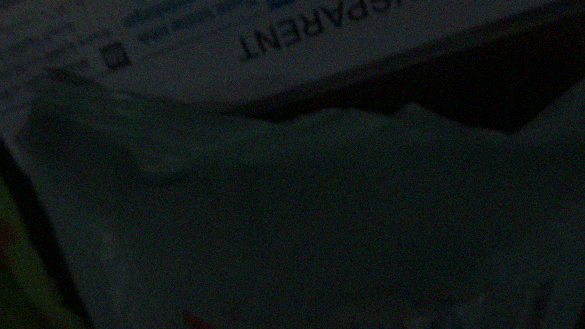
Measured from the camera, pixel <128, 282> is 79 mm away.
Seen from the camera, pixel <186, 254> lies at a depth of 78 mm.
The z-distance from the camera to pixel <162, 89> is 87 mm.
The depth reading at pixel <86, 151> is 81 mm.
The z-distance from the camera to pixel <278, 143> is 80 mm.
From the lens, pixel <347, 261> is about 78 mm away.
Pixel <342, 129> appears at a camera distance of 81 mm.
